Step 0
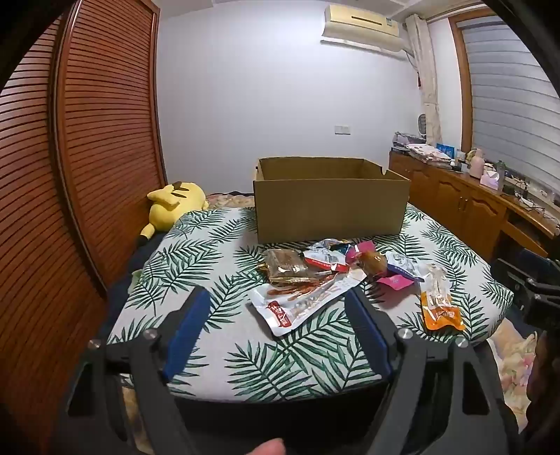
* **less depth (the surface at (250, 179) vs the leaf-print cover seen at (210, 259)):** the leaf-print cover seen at (210, 259)
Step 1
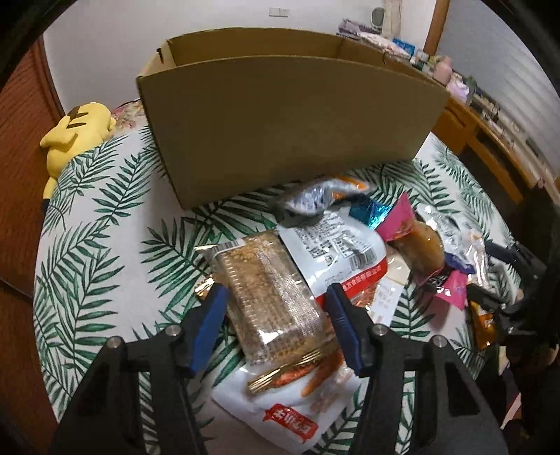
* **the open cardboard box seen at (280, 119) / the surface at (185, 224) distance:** 0.114 meters
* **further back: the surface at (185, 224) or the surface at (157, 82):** the surface at (185, 224)
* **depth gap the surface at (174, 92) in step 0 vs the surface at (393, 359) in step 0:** 1.571 meters
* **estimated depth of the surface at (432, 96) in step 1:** 0.150 meters
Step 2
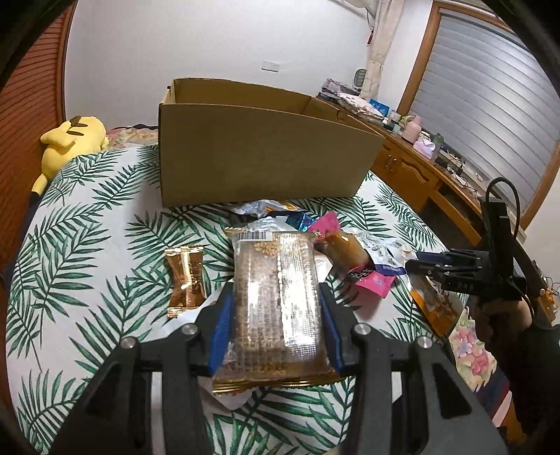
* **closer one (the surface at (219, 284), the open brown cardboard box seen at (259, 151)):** the surface at (219, 284)
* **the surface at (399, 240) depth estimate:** 0.313 meters
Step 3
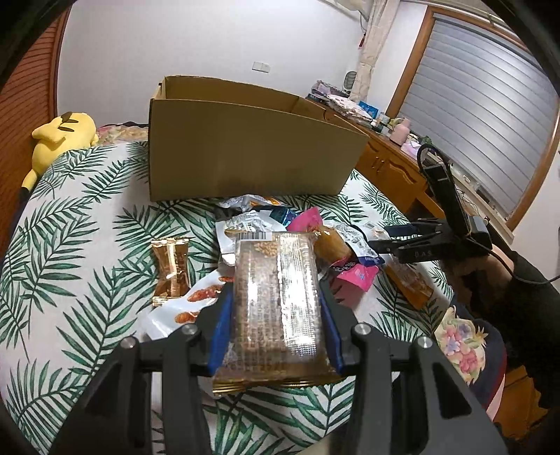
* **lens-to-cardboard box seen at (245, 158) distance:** 0.240 meters
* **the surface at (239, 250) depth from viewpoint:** 0.125 meters
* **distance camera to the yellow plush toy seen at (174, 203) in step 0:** 0.935 meters
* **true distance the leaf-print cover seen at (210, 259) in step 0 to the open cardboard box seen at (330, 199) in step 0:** 0.239 meters
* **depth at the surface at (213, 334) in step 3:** 0.074 meters
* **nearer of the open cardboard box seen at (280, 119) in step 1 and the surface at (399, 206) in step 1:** the open cardboard box seen at (280, 119) in step 1
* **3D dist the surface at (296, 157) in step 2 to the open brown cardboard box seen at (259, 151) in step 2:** 0.051 meters
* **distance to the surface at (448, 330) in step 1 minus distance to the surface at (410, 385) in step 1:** 0.024 meters
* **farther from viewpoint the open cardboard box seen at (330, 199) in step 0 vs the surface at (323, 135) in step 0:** the surface at (323, 135) in step 0
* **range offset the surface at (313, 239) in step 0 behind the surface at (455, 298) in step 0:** 0.174 meters
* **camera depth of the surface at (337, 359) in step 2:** 0.069 meters
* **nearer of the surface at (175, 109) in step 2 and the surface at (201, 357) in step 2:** the surface at (201, 357) in step 2
